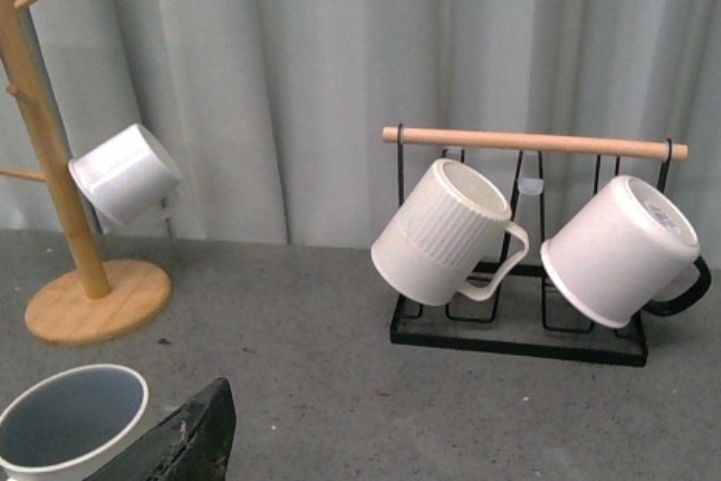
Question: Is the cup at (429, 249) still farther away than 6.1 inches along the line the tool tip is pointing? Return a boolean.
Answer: true

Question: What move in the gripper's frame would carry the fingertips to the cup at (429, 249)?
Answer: The gripper should go 0.2 inches to the left, 6.5 inches down and 13.5 inches forward.

